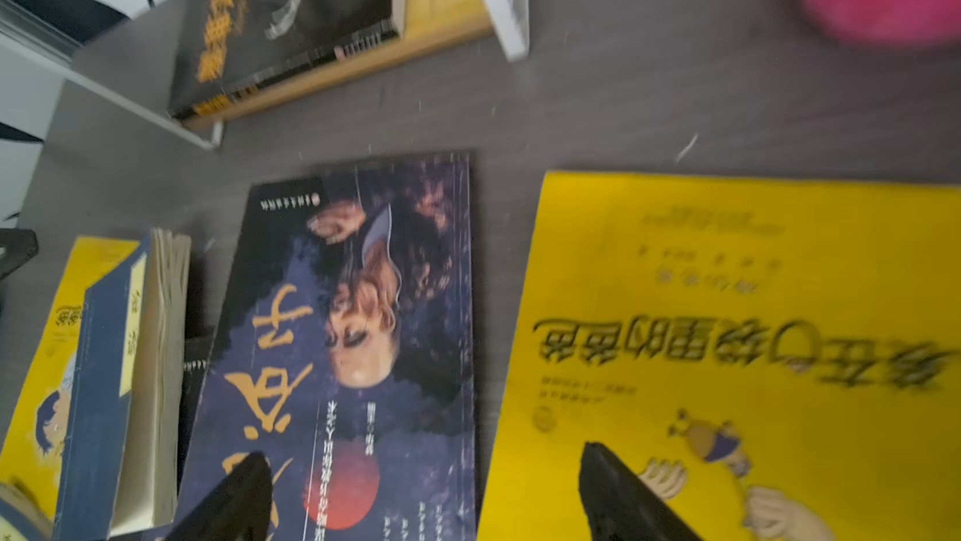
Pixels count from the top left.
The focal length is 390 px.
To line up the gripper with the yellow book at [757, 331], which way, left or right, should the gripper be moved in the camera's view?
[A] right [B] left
A
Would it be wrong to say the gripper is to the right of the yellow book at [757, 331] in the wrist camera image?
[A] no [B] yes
B
